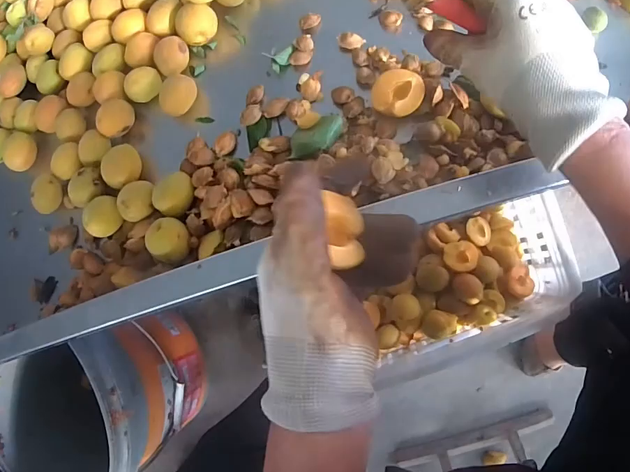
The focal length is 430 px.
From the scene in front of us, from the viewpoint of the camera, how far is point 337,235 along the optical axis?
25.7 cm

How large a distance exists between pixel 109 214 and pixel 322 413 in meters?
0.290

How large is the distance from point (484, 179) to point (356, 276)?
5.05 inches

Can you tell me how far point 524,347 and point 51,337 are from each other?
2.371 ft

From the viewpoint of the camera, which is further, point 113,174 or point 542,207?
point 542,207

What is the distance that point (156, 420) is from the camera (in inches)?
22.23

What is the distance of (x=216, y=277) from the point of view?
1.101ft

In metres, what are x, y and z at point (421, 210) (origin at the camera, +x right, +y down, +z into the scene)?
(0.079, -0.019, 0.312)

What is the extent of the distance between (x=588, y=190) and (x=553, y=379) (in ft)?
2.170

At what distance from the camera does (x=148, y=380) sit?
1.831ft

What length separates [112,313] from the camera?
0.346 m

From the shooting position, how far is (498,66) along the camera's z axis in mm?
217

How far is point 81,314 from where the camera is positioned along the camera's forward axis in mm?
347

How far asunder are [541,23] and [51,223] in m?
0.491

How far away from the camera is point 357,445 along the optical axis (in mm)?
222

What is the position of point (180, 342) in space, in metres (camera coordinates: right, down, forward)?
(-0.240, 0.181, 0.707)

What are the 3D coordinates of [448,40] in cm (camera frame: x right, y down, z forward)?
(8.5, -13.3, 25.6)

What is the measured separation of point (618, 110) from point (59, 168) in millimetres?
495

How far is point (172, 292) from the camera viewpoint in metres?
0.340
